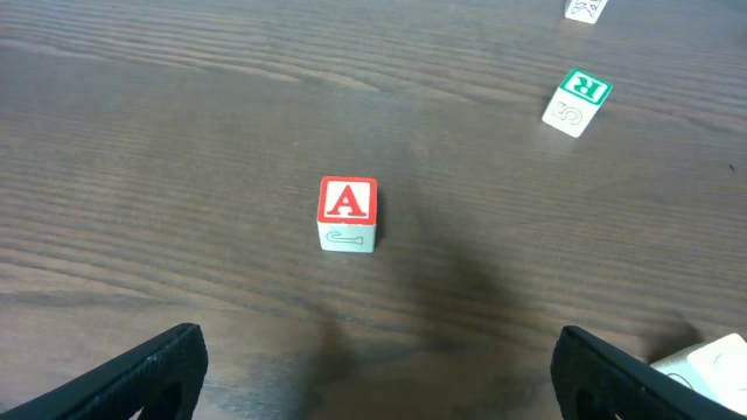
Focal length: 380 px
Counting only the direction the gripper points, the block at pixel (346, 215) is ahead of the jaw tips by 10.2 cm.
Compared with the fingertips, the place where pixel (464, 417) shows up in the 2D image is lower.
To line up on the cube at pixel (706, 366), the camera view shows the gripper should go down.
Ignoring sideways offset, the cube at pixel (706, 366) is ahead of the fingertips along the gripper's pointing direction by 4.4 cm.
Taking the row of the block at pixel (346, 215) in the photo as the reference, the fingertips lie below it.
